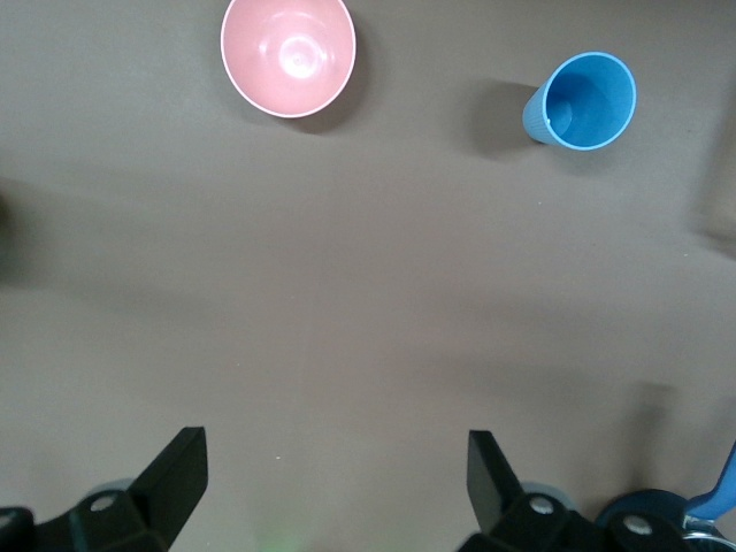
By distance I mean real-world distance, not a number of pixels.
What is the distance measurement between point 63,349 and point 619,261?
0.711 metres

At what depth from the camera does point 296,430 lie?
594mm

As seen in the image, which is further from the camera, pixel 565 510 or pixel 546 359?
pixel 546 359

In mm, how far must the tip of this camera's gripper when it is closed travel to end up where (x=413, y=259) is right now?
387

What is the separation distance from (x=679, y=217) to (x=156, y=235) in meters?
0.621

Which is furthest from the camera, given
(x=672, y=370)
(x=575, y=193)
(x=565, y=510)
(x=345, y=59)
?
(x=672, y=370)

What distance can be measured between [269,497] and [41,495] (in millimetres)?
330

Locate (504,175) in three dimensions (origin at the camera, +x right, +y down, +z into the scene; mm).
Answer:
(153, -118, 511)

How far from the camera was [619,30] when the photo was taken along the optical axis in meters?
0.473

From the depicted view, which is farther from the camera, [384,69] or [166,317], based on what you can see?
[166,317]

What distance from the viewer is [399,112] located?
50.0 cm

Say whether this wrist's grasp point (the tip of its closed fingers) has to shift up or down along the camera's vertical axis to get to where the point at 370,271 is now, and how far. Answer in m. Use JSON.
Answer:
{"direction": "up", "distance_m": 0.067}

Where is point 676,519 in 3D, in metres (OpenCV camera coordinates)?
(0.378, 0.298, 0.545)

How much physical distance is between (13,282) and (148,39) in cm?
34.9

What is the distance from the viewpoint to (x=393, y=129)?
0.504m

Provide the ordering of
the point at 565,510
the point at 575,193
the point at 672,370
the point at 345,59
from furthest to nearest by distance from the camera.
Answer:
the point at 672,370
the point at 575,193
the point at 345,59
the point at 565,510

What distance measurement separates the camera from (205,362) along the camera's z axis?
57.6 cm

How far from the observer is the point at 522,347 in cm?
55.6

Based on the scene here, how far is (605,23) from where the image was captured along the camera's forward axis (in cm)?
47.2

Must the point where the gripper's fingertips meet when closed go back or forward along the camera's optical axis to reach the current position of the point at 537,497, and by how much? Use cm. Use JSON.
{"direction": "back", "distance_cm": 5.6}

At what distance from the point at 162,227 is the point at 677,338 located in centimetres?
64.8

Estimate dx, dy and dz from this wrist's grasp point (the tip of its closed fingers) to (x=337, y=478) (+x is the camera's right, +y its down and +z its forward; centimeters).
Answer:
(-3.5, 21.7, 44.5)

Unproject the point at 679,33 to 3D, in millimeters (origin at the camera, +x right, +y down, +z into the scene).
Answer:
(330, -261, 472)

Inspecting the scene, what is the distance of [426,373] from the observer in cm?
56.9

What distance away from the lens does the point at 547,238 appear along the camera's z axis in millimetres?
525

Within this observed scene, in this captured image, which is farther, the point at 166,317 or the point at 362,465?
the point at 362,465

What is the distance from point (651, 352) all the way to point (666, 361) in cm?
2.3
